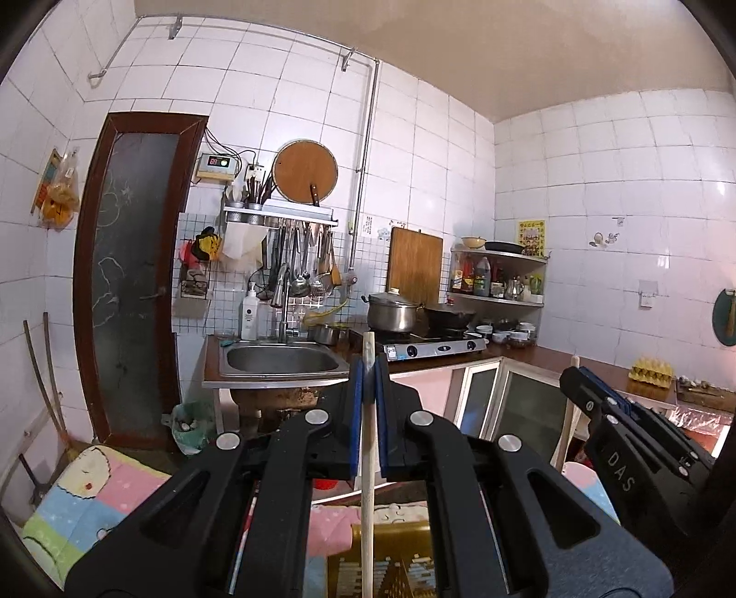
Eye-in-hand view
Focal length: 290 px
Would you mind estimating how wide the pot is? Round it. 25 cm.
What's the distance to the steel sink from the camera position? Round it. 110 cm.
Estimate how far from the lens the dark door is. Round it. 104 cm.
